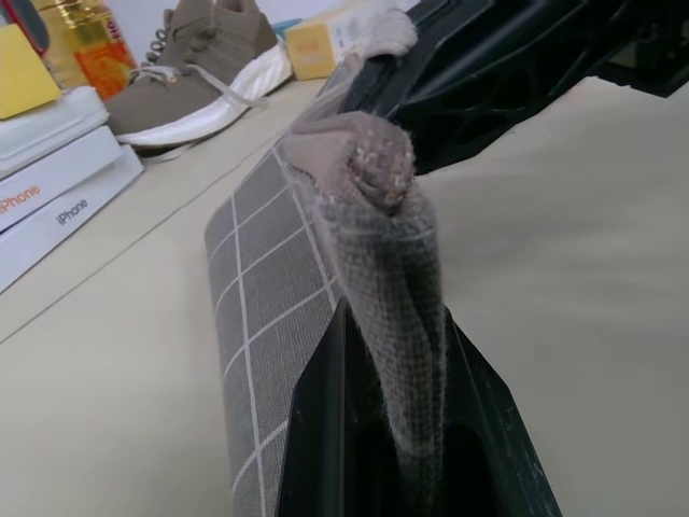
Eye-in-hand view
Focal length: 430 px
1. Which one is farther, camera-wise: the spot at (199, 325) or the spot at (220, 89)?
the spot at (220, 89)
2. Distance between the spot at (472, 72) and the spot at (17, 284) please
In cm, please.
roughly 30.6 cm
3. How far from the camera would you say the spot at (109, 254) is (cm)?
roughly 27.0 cm
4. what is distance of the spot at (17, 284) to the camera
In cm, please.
roughly 26.9 cm
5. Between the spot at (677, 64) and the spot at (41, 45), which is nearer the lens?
the spot at (677, 64)
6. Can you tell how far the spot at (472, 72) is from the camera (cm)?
roughly 7.7 cm
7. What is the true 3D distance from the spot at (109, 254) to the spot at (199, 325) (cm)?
roughly 13.0 cm
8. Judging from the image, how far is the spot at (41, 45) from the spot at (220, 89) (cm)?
roughly 24.3 cm
